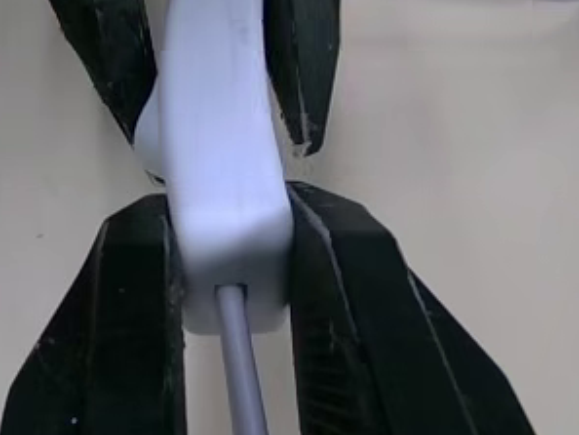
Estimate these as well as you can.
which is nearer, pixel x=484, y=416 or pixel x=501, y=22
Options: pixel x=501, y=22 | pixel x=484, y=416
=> pixel x=484, y=416
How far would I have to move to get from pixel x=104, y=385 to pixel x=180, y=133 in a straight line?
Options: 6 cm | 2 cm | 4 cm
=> 4 cm
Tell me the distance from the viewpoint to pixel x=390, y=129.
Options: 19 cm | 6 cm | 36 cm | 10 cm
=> 19 cm
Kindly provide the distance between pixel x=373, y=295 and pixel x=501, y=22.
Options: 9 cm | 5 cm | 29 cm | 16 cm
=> 16 cm
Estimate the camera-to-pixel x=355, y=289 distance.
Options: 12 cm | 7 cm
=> 7 cm
